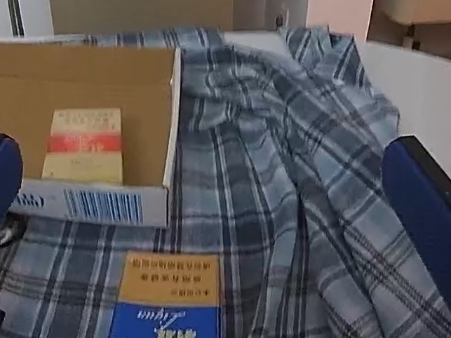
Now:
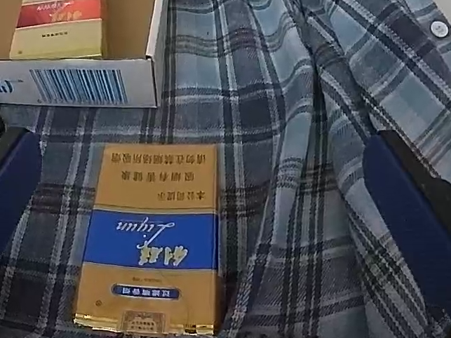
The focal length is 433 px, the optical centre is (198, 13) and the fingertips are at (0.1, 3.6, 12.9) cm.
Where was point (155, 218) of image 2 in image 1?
[169, 309]
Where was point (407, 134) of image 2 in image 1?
[375, 246]
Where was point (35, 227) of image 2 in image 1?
[62, 315]
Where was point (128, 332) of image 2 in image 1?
out of view
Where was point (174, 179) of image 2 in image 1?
[184, 280]
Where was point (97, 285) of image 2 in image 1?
out of view
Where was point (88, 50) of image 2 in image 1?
[111, 177]
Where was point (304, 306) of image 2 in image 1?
out of view
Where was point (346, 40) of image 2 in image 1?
[326, 175]
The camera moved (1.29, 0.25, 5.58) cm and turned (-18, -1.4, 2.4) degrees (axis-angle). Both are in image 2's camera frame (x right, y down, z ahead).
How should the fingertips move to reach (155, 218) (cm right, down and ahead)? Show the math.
Match in image 1: (169, 309)
Lens distortion: too large to triangulate
Depth by eye ≈ 16.3 cm
Right of the camera ≈ -1.7 cm
Down from the camera ≈ 8.4 cm
Offset = (right, down, depth) − fingertips = (-1.7, 8.4, 16.3) − (0.1, 3.6, 12.9) = (-1.8, 4.8, 3.4) cm
Between the fingers? no
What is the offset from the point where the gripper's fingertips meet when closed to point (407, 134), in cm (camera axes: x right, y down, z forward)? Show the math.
Match in image 1: (375, 246)
Lens distortion: too large to triangulate
Depth by eye ≈ 18.4 cm
Right of the camera ≈ 10.1 cm
Down from the camera ≈ 5.8 cm
Offset = (right, down, depth) − fingertips = (10.1, 5.8, 18.4) − (0.1, 3.6, 12.9) = (10.0, 2.2, 5.5) cm
Between the fingers? no
